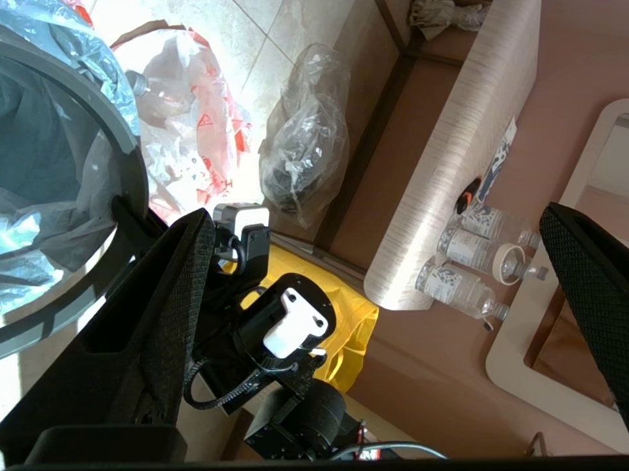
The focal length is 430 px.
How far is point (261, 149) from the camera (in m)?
0.888
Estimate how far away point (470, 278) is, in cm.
85.4
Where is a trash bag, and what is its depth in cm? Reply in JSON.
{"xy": [303, 164], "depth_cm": 84.3}
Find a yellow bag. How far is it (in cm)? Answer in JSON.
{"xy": [355, 309], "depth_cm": 82.2}
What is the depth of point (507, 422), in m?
0.985
